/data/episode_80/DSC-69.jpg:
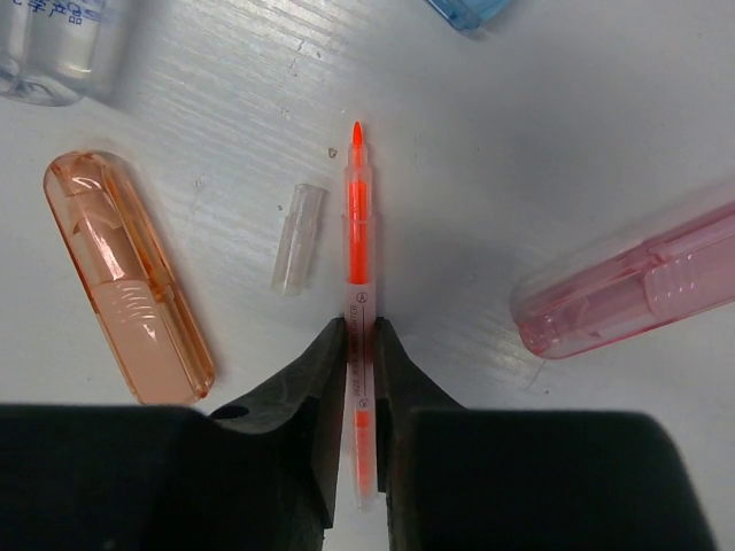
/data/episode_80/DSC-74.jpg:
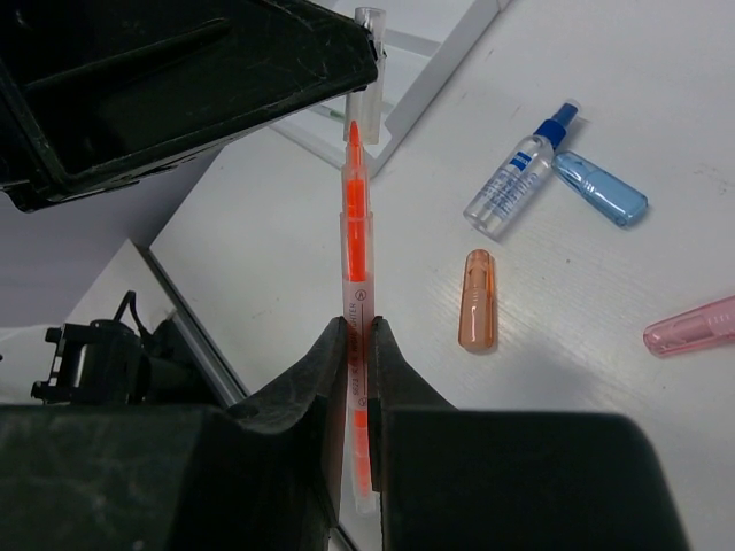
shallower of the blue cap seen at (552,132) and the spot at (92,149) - The spot at (92,149).
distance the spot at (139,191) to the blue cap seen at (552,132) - 56 cm.
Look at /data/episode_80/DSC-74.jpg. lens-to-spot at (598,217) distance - 35 cm.
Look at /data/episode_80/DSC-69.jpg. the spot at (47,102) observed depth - 11 cm.
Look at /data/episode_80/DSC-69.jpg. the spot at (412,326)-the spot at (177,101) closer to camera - The spot at (177,101).
